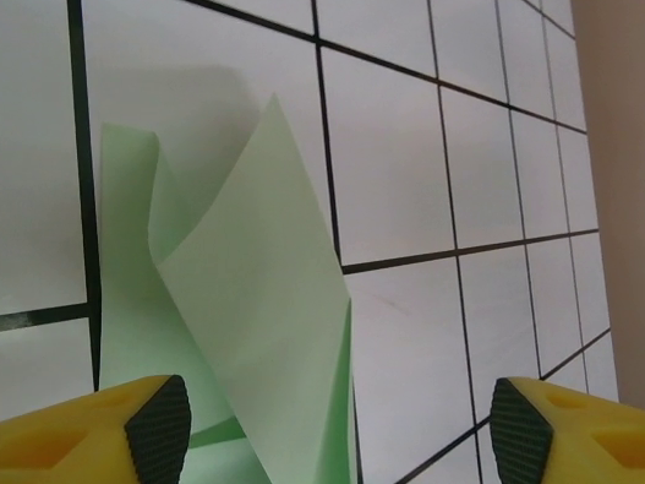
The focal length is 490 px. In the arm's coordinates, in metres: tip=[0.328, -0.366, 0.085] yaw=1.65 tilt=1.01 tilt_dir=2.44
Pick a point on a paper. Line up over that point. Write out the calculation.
Paper: pixel (228, 298)
Going straight down, the gripper lands at: (151, 369)
Offset right in the picture ≈ 0.025 m
Offset up in the picture ≈ 0.022 m
Picture right, in the arm's axes = (cos(yaw), sin(yaw)) = (cos(1.65), sin(1.65)) = (-0.079, 0.997)
Picture up, in the arm's axes = (-sin(yaw), cos(yaw)) = (-0.997, -0.079)
Move = offset right · picture right + offset up · picture up = 0.025 · (-0.079, 0.997) + 0.022 · (-0.997, -0.079) = (-0.024, 0.023) m
Goal = tip + move = (0.328, -0.366) + (-0.024, 0.023) = (0.304, -0.343) m
Distance to move = √((-0.024)² + 0.023²) = 0.033 m
Lined up before moving (within 0.02 m)? 0.033 ≥ 0.02, so no
